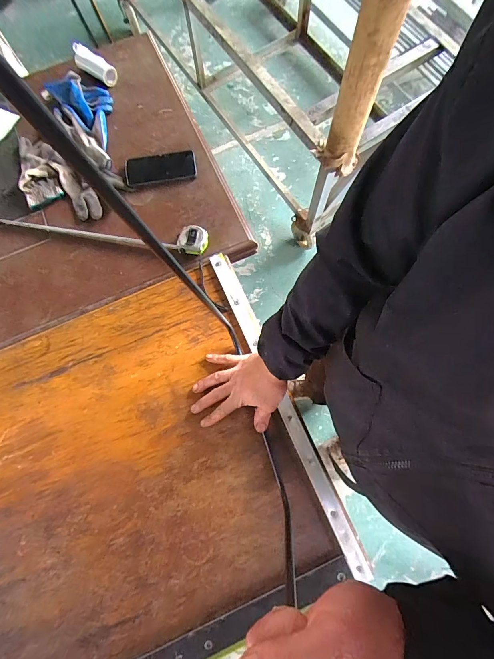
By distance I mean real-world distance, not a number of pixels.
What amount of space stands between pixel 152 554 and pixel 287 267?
1180mm

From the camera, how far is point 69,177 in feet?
2.42

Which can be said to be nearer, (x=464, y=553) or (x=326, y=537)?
(x=464, y=553)

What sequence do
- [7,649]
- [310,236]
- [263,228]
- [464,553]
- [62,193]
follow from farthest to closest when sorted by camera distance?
1. [263,228]
2. [310,236]
3. [62,193]
4. [7,649]
5. [464,553]

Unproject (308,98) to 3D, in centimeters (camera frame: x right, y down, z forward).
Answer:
(34.1, -127.9, 178.2)

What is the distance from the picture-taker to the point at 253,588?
537 mm

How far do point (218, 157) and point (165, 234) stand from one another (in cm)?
119.2

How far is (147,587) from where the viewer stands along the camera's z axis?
545mm

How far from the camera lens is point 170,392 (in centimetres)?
62.1

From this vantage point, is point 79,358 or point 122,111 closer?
point 79,358

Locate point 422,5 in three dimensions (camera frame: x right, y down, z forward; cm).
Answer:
(74.0, -136.6, 135.6)

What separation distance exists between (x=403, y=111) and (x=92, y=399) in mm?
1166

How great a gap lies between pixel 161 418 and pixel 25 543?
1.031ft

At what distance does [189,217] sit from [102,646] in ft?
2.63

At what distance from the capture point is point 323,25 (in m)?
1.76

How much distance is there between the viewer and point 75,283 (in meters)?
0.68

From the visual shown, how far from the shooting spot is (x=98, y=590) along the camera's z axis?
0.55 meters

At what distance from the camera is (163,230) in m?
0.72

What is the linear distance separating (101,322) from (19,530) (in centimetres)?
39.8

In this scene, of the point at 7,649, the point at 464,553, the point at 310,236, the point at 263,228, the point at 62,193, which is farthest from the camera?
the point at 263,228

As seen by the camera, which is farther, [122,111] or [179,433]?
[122,111]

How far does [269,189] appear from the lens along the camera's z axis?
1636mm

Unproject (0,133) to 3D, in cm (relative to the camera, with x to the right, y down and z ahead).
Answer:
(-61.6, -49.1, 80.4)
